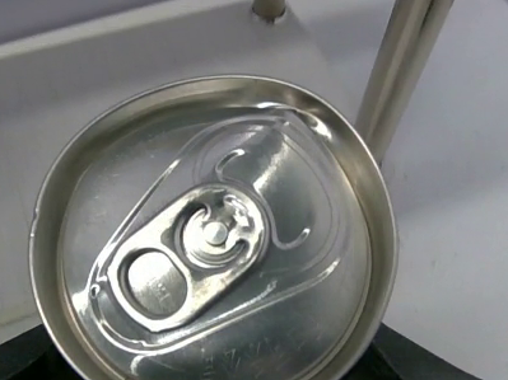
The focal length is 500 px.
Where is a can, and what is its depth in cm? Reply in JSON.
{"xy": [215, 238], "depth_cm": 9.5}
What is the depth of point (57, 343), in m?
0.091
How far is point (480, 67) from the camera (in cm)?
47.2
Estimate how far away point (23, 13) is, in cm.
44.7
